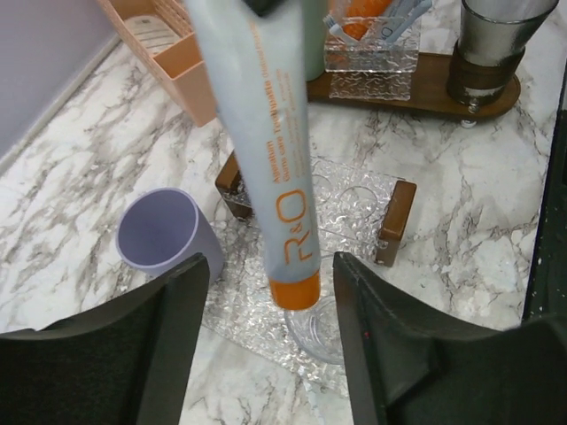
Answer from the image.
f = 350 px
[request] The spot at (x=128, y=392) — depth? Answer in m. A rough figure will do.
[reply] Around 0.07m
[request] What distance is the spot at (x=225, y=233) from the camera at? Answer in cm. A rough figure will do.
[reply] Around 41cm
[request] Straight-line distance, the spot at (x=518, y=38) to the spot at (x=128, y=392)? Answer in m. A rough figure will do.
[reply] Around 0.41m
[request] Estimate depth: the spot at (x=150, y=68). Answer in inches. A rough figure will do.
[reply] Around 21in
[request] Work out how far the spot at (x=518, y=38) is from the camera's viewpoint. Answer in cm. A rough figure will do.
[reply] Around 33cm
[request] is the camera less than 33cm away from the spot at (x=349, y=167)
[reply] No
